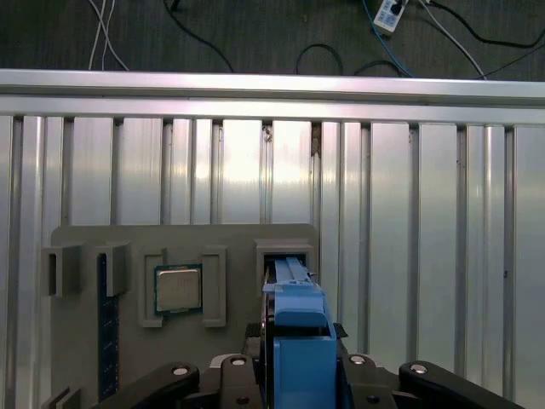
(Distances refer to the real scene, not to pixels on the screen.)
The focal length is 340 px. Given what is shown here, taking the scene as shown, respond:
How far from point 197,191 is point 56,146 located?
0.391 ft

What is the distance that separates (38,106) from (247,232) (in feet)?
0.64

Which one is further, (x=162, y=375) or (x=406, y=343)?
(x=406, y=343)

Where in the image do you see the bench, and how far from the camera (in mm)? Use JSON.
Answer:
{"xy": [426, 214], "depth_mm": 276}

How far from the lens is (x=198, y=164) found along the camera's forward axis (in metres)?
0.27

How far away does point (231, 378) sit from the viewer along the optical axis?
101mm

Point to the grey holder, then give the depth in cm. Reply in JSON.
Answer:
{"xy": [86, 247], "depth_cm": 25.8}

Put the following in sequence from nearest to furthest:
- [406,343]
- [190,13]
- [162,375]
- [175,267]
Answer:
[162,375]
[175,267]
[406,343]
[190,13]

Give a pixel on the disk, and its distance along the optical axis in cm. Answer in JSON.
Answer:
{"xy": [300, 327], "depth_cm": 12.4}

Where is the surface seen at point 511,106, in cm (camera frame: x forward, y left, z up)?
(28.2, -20.4, 8.6)

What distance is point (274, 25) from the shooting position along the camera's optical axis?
111.7cm

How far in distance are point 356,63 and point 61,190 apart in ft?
3.52

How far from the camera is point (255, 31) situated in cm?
111.6

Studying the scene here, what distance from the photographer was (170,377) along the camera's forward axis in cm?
10.4

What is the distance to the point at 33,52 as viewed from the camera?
1.12 meters

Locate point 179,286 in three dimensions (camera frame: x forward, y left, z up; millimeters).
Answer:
(251, 68, -58)

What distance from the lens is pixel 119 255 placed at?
0.813ft

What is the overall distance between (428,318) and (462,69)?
1156 millimetres

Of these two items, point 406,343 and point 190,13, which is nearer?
point 406,343

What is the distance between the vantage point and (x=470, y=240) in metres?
0.28
